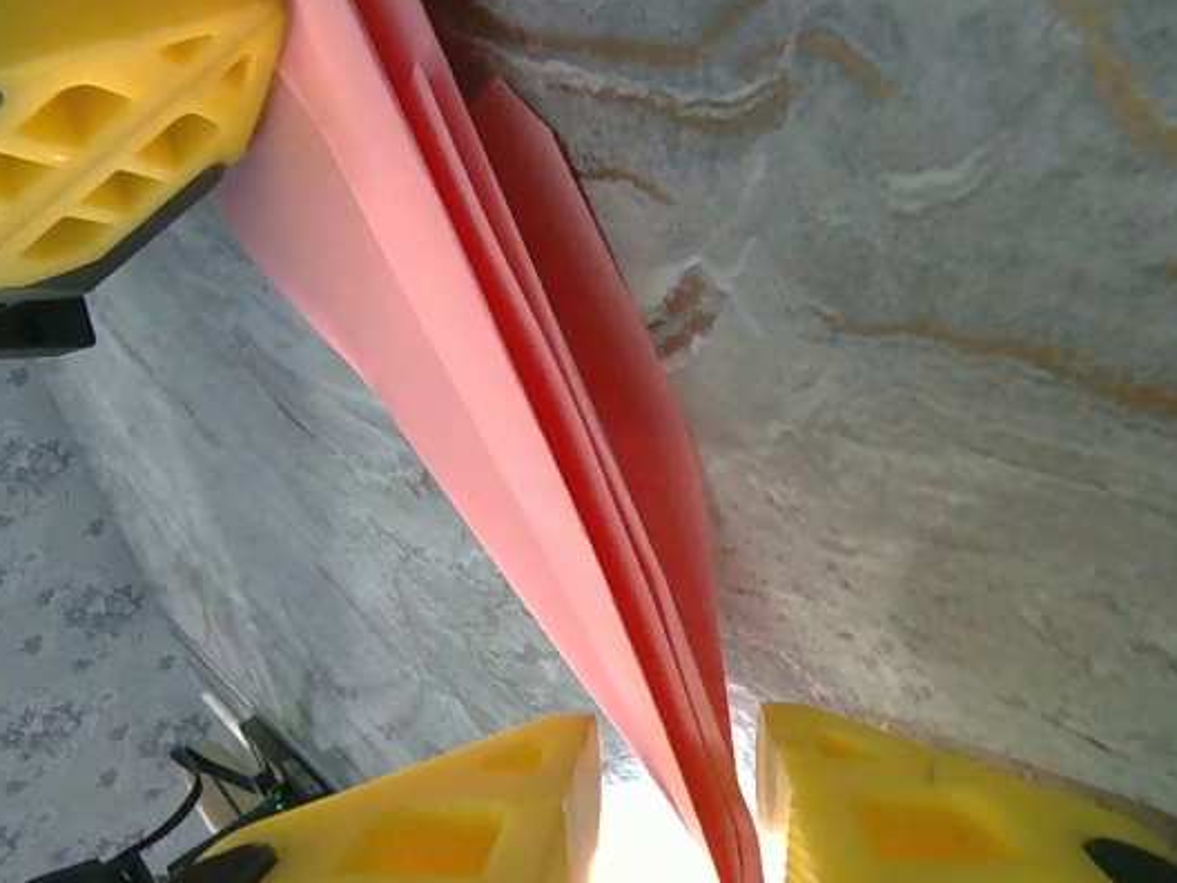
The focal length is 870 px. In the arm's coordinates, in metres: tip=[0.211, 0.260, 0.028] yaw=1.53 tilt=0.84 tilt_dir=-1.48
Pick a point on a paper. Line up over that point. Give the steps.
Paper: at (500, 342)
Spot straight below the gripper: (729, 710)
Error right in the image ~ -0.031 m
Error up in the image ~ 0.037 m
Image right, in the arm's axes = (cos(yaw), sin(yaw)) = (cos(1.53), sin(1.53)) = (0.041, 0.999)
Image up, in the arm's axes = (-sin(yaw), cos(yaw)) = (-0.999, 0.041)
Move = error right * image right + error up * image up = -0.031 * (0.041, 0.999) + 0.037 * (-0.999, 0.041) = (-0.038, -0.029) m
Target = tip + move = (0.211, 0.260) + (-0.038, -0.029) = (0.173, 0.231) m
Length of the move = sqrt((-0.038)**2 + (-0.029)**2) = 0.048 m
Already lined up (within 0.02 m)? 0.048 >= 0.02, so no
